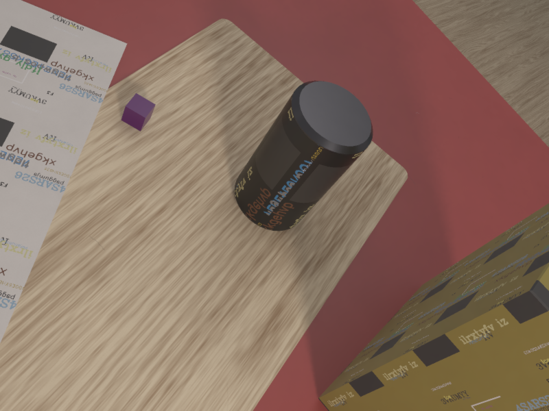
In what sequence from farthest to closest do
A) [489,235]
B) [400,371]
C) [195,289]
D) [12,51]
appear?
1. [489,235]
2. [12,51]
3. [195,289]
4. [400,371]

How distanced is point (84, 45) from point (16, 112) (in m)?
0.10

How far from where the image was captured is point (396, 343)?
376 millimetres

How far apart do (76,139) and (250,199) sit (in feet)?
0.48

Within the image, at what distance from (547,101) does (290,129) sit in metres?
2.15

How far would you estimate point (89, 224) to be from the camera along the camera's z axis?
41.1 centimetres

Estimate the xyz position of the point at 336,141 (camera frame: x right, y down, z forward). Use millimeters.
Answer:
(42, -44, 383)

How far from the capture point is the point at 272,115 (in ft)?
1.80

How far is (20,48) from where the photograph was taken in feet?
1.53

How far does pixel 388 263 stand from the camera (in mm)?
514

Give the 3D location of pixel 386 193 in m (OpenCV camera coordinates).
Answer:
(0.112, -0.012, 0.558)

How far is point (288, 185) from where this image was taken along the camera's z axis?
0.42 metres

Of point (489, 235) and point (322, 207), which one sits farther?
point (489, 235)

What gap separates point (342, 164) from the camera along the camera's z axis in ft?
1.30

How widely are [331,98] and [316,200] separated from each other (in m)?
0.08

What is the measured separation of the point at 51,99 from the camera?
0.45 metres

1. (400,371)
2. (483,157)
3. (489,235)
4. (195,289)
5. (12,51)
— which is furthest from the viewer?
(483,157)

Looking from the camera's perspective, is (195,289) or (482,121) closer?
(195,289)

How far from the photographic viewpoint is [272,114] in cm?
54.8

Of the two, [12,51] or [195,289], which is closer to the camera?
[195,289]

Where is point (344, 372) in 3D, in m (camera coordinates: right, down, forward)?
(0.053, 0.127, 0.426)

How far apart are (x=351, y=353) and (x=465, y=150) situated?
0.32 metres

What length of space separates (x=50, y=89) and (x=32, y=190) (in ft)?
0.32
